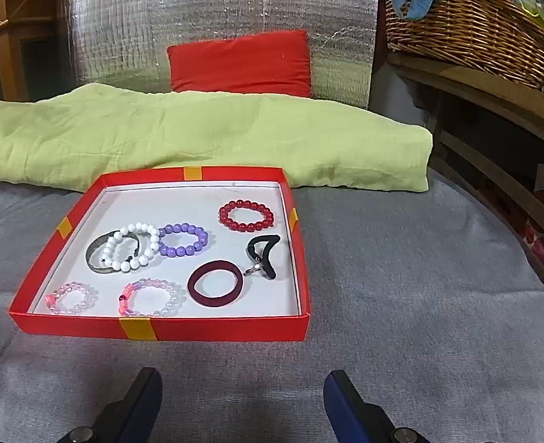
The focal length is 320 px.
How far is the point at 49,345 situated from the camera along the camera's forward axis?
203mm

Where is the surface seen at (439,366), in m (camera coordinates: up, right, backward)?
(-0.111, 0.143, -0.214)

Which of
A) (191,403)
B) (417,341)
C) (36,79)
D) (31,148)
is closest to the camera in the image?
(191,403)

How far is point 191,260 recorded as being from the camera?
295 millimetres

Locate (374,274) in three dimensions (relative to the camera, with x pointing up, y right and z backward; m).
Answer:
(-0.050, 0.105, -0.307)

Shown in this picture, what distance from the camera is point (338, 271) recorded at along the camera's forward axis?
1.002ft

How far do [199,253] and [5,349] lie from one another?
0.713 ft

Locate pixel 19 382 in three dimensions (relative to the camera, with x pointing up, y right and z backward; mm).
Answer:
(-117, -203, -166)

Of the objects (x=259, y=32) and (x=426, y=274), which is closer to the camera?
(x=426, y=274)

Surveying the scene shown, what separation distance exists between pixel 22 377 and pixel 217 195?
1.022 ft

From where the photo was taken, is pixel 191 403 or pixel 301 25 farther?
pixel 301 25

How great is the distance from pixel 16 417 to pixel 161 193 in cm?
32.6

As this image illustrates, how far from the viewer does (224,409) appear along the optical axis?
17.6 centimetres

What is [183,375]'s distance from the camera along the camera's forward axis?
7.73 inches

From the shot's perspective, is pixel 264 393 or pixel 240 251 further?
pixel 240 251

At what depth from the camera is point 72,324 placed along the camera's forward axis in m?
0.204

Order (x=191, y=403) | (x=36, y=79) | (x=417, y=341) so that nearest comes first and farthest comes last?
(x=191, y=403), (x=417, y=341), (x=36, y=79)

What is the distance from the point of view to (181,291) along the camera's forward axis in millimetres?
261

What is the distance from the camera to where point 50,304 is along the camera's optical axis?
9.21 inches

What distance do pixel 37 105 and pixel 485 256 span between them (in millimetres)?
849

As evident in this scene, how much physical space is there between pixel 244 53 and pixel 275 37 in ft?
0.347

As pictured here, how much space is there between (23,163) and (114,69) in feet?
2.194

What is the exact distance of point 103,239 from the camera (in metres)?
0.315
